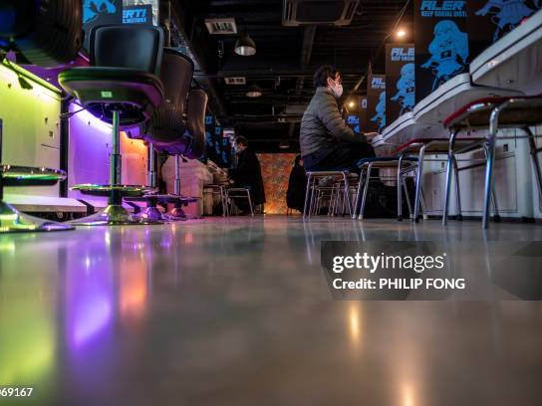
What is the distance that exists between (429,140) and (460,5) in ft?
6.87

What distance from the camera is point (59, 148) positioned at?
3.09 metres

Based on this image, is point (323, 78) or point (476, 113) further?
point (323, 78)

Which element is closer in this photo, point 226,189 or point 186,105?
point 186,105

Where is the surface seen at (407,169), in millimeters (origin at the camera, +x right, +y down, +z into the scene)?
(1322, -322, 3770)

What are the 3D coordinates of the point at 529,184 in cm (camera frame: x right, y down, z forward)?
(187, -13, 284)

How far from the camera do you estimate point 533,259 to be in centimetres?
67

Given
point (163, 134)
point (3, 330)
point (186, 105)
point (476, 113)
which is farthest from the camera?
point (186, 105)

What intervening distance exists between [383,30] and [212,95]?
4127mm

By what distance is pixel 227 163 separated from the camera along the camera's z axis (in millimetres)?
12358

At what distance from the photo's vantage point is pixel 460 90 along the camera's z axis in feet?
8.37

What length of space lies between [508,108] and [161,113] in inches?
87.9

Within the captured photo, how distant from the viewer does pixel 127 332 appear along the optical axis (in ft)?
0.85

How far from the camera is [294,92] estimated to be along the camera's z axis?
37.2 feet

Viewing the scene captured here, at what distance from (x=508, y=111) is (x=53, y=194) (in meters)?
3.05

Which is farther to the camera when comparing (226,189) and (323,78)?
(226,189)

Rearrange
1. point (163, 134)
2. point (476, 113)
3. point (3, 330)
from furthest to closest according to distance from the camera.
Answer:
point (163, 134), point (476, 113), point (3, 330)

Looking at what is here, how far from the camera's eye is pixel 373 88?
23.3ft

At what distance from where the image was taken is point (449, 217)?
157 inches

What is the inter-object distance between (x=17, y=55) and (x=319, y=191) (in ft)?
18.6

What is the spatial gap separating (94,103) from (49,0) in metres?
0.86

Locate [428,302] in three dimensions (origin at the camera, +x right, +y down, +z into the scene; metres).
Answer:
(0.15, 0.09, 0.36)

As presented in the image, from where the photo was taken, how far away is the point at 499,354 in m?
0.22
